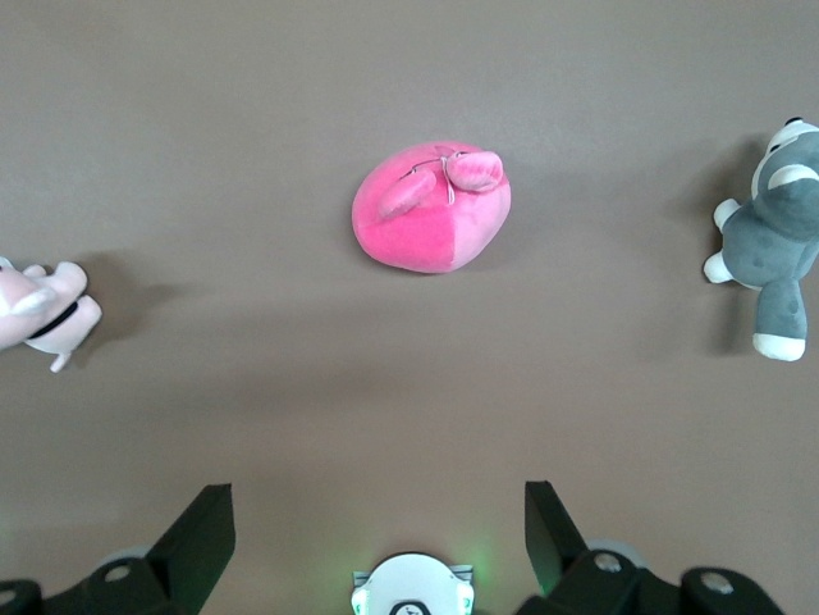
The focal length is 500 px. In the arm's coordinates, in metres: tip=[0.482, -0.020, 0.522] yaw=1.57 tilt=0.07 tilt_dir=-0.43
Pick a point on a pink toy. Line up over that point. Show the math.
Pink toy: pixel (431, 208)
Where the gripper would land: (411, 284)
Gap right in the picture ≈ 0.025 m
Gap up in the picture ≈ 0.100 m
Picture right, in the arm's axes = (cos(yaw), sin(yaw)) = (cos(1.57), sin(1.57)) = (0.001, 1.000)
Picture up, in the arm's axes = (-sin(yaw), cos(yaw)) = (-1.000, 0.001)
Move = gap right × picture right + gap up × picture up = 0.025 × (0.001, 1.000) + 0.100 × (-1.000, 0.001) = (-0.100, 0.025) m
New position = tip + move = (0.482, -0.020) + (-0.100, 0.025) = (0.382, 0.005) m
Length of the move = √((-0.100)² + 0.025²) = 0.103 m
Lined up already (within 0.02 m)? 0.103 ≥ 0.02, so no
